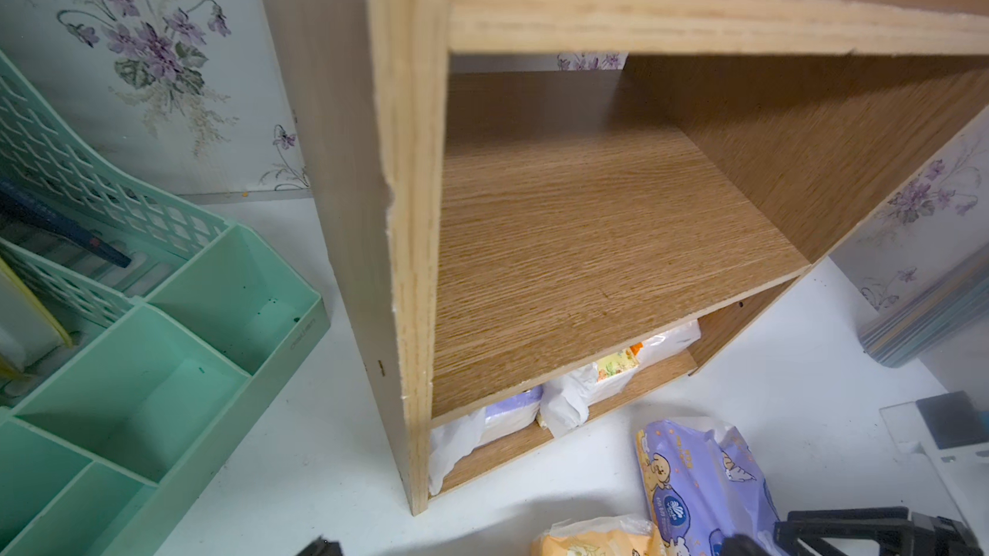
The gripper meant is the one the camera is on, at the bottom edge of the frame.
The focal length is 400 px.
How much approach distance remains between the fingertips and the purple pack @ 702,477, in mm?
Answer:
approx. 180 mm
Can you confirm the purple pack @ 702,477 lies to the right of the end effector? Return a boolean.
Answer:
true
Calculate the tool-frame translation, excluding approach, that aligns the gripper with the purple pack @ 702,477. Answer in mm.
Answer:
right: 141 mm, down: 161 mm
